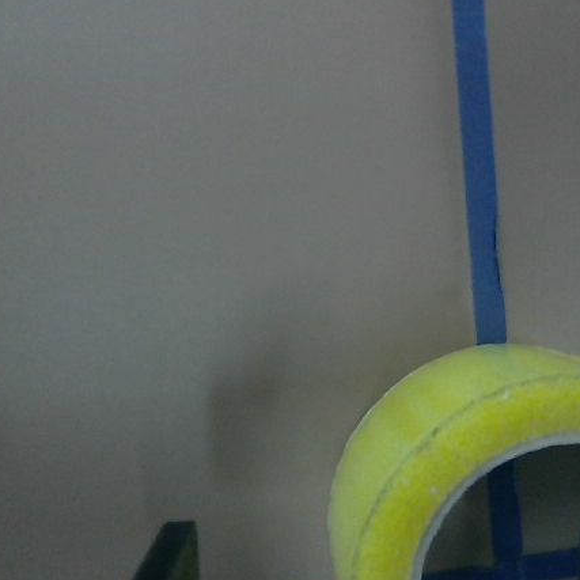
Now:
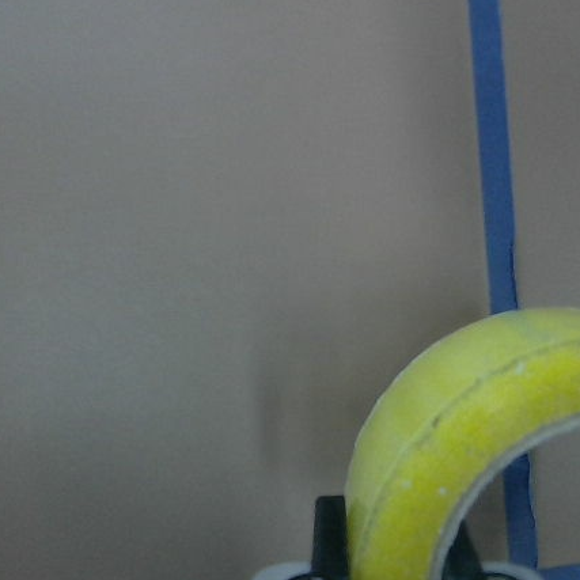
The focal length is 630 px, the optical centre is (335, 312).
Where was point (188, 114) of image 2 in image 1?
[32, 13]
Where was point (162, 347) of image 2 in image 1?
[19, 299]
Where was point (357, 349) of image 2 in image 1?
[258, 296]
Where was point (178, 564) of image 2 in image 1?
[57, 553]
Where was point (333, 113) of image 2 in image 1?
[213, 4]
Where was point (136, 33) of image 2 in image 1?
out of view
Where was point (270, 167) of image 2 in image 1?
[138, 75]
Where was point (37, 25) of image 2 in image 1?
out of view
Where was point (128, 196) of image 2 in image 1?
out of view
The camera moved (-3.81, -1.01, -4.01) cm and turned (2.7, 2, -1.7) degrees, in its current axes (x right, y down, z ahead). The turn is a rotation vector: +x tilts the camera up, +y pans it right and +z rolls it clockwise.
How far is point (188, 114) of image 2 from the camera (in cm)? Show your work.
In image 1: (32, 13)
Lens distortion: small
With the camera's turn undone = (32, 13) rotated by (-2.7, -2, 1.7) degrees = (20, 35)
Parallax in x = 20 − 188 = -168 px
Pixels from centre = 20 − 335 = -315 px
Depth = (focal length × move right − pixels from centre × move ahead) ÷ parallax = (630 × (-3.81) − (-315) × (-4.01)) ÷ (-168) = (-2400.3 − 1263.15) ÷ (-168) = -3663.45 ÷ (-168) = 21.8 cm
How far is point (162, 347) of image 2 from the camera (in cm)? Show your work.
In image 1: (19, 299)
Lens distortion: small
With the camera's turn undone = (19, 299) rotated by (-2.7, -2, 1.7) degrees = (-9, 319)
Parallax in x = -9 − 162 = -171 px
Pixels from centre = -9 − 335 = -344 px
Depth = (focal length × move right − pixels from centre × move ahead) ÷ parallax = (630 × (-3.81) − (-344) × (-4.01)) ÷ (-171) = (-2400.3 − 1379.44) ÷ (-171) = -3779.74 ÷ (-171) = 22.1 cm
